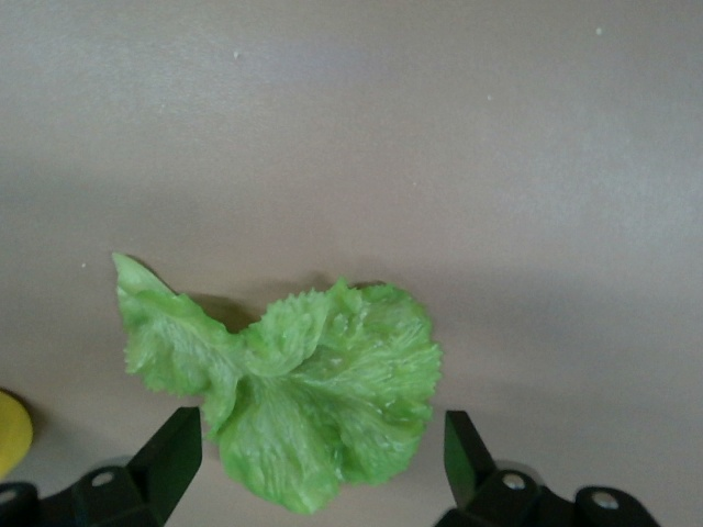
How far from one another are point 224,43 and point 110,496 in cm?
17.2

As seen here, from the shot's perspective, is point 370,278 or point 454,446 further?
point 370,278

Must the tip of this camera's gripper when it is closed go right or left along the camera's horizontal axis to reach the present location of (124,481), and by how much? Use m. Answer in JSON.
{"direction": "left", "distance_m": 0.047}

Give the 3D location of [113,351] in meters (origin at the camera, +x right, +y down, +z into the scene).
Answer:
(-0.119, 0.043, 0.208)

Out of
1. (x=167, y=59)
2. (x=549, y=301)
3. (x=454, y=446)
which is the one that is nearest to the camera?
(x=454, y=446)

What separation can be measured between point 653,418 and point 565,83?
18.0 cm

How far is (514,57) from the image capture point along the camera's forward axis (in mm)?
188

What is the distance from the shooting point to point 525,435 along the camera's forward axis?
0.22m

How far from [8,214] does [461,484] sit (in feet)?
0.73

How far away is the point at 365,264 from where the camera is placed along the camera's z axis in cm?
20.3

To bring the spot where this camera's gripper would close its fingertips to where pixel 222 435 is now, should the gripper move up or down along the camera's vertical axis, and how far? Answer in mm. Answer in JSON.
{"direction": "down", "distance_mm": 22}

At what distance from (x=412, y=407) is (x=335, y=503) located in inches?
2.82

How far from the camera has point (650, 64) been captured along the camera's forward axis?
7.50 inches

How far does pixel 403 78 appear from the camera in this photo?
7.39 inches

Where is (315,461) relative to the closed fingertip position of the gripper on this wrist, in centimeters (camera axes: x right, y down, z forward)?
(-0.8, 3.4, 3.8)

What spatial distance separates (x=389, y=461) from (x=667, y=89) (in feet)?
0.72

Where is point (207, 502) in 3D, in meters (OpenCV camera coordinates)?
(-0.079, 0.128, 0.227)

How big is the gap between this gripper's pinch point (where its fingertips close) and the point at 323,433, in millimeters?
49

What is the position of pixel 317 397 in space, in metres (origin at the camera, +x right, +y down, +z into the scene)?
(-0.018, 0.065, 0.207)

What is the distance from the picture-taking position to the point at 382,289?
20.3 cm

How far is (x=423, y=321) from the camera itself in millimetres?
206

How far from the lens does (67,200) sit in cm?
19.3

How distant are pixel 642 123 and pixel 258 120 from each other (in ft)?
0.58

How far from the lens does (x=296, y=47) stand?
18.4cm

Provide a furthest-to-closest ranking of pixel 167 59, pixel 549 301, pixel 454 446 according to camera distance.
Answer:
pixel 549 301, pixel 167 59, pixel 454 446

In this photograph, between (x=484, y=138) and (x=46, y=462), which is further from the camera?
(x=46, y=462)

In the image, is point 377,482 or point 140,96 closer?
point 140,96
